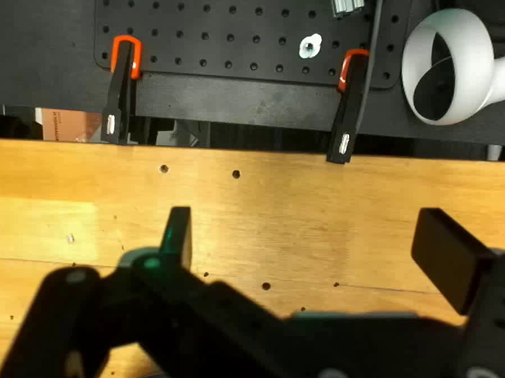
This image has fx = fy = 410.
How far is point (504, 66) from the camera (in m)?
0.386
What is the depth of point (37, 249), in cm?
52.0
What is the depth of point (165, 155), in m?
0.480
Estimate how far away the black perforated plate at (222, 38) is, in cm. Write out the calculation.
Actual span ≈ 29.3 cm
Opposite edges: (95, 35), (368, 43)
Span in the image = √((368 - 95)² + (43 - 35)²) = 273 px
Distance from the camera = focal length × actual span / span in the image = 410 × 29.3 / 273 = 44.0 cm
